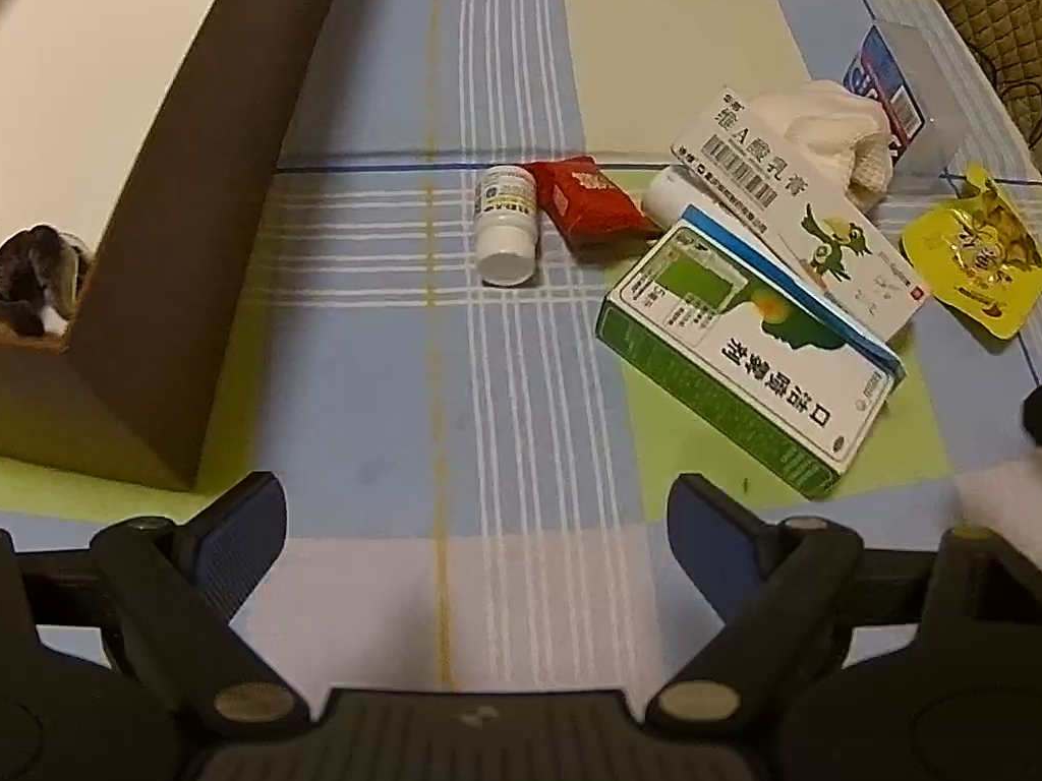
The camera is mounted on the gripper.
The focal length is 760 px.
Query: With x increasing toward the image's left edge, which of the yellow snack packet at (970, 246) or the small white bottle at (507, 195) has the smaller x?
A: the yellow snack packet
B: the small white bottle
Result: A
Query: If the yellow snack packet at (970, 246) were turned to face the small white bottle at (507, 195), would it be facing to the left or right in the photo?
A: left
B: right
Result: A
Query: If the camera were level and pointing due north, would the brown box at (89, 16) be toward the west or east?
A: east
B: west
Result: B
